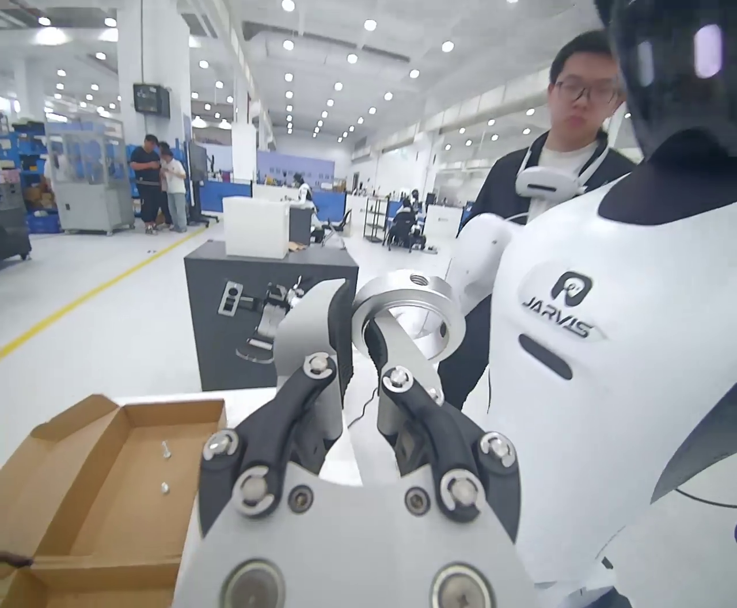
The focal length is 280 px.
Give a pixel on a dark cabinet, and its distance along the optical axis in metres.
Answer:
(269,272), 1.206 metres

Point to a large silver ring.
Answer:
(409, 311)

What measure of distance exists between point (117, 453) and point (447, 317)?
73.1 cm

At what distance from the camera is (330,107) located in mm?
6616

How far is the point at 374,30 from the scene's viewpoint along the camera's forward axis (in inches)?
195.20

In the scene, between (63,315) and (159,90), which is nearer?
(63,315)

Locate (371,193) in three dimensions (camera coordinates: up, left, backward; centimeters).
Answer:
(285.5, -31.5, -685.6)

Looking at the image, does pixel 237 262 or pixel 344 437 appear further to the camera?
pixel 237 262

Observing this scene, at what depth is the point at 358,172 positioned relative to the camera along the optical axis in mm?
6894

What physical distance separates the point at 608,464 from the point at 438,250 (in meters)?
7.05

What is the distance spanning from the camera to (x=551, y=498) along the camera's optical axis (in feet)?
0.99

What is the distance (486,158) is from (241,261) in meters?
7.69

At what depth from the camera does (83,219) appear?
4.45m

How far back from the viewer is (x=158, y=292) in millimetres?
2905

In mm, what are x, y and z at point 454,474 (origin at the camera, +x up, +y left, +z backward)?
(-38, -22, -61)

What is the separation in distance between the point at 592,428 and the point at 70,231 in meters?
7.04

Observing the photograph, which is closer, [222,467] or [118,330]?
[222,467]

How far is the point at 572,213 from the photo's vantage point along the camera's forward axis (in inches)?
11.30

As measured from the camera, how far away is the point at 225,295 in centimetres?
50.0
